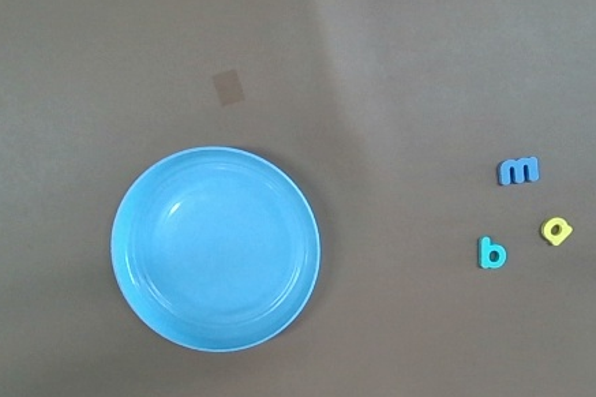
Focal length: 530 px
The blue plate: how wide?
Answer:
roughly 19.8 cm
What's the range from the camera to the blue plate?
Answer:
roughly 51.9 cm
